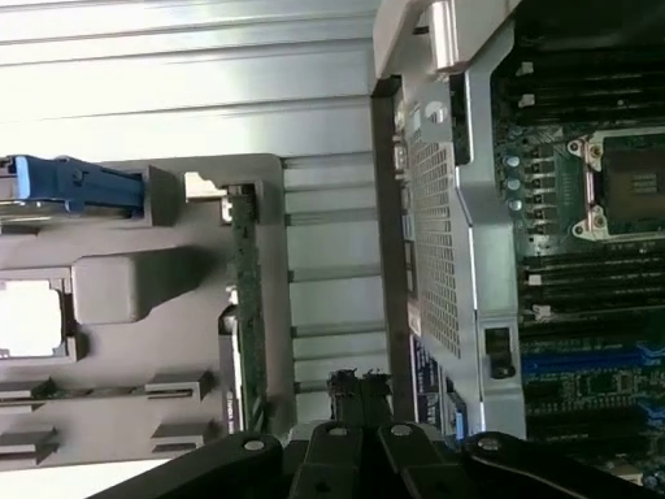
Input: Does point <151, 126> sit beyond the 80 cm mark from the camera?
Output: Nope.
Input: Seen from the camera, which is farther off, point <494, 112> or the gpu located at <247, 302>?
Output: Point <494, 112>.
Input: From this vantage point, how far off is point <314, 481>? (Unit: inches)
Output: Approx. 3.4 in.
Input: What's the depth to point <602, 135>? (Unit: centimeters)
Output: Approx. 34.3 cm.
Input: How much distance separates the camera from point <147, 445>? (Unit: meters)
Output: Approx. 0.354 m.
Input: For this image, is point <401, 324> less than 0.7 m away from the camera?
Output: Yep.
